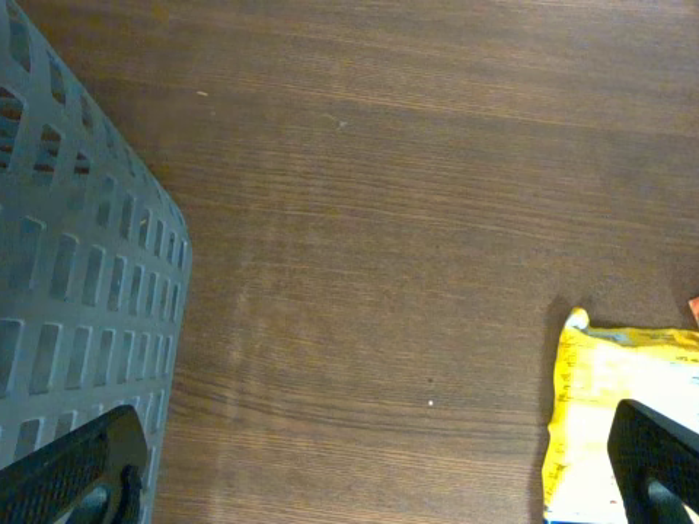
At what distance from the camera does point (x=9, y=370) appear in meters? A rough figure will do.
0.18 m.

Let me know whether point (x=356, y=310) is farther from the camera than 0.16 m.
Yep.

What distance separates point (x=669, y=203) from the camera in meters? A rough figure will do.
0.38 m.

